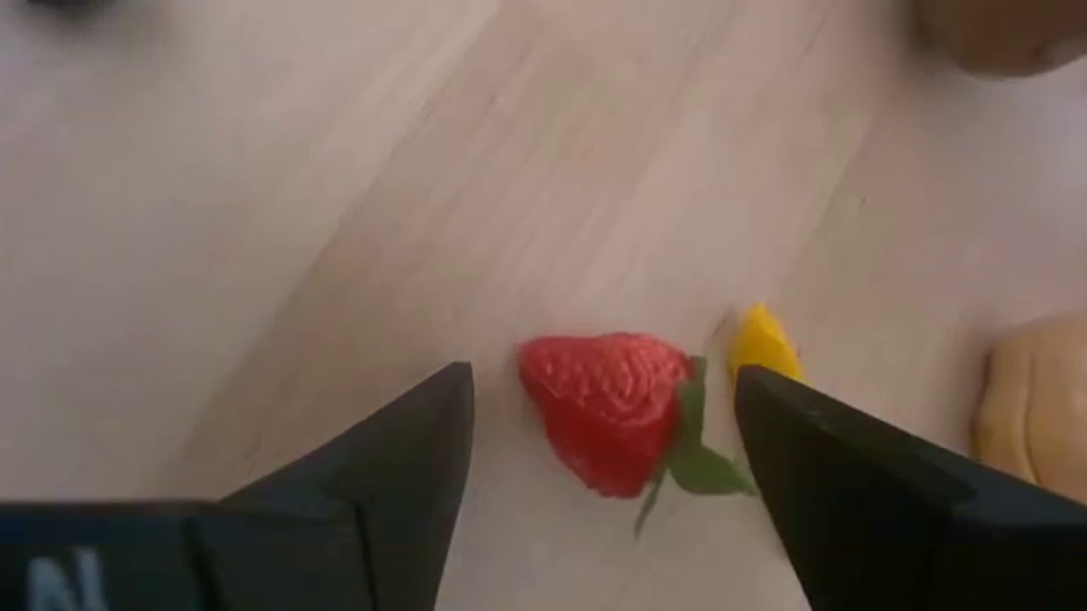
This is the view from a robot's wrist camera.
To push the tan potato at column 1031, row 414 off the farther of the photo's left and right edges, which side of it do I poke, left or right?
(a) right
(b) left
(a) right
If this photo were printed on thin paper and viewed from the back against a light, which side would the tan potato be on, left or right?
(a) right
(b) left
(b) left
